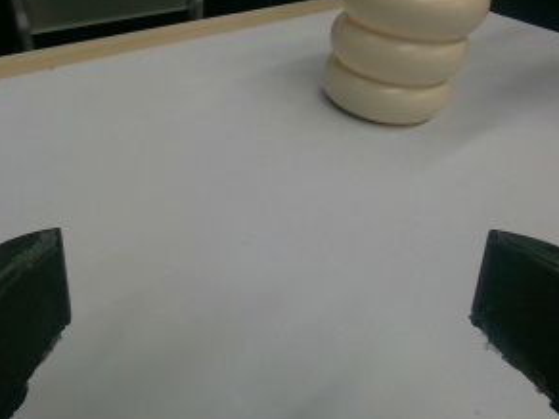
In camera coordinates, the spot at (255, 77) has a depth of 37.3 centimeters.
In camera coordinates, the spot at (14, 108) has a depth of 28.3 centimeters.
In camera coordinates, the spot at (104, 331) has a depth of 17.0 centimeters.
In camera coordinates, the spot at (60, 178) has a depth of 23.6 centimeters.
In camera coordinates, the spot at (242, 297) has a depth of 19.6 centimeters.
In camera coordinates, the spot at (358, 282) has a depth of 21.5 centimeters.
